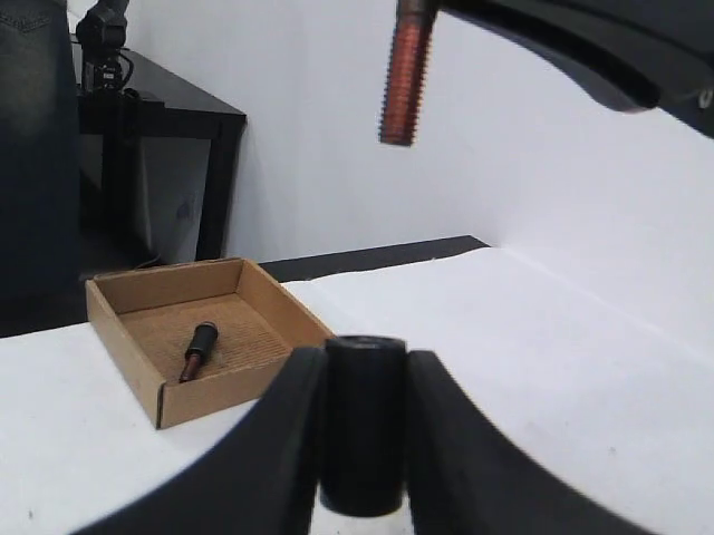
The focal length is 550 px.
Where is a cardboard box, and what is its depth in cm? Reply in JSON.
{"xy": [224, 385], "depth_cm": 40.7}
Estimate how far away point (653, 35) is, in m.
0.112
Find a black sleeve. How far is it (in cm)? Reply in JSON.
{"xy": [363, 447], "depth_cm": 10.6}
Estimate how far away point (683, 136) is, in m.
0.685
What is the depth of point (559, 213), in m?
0.819
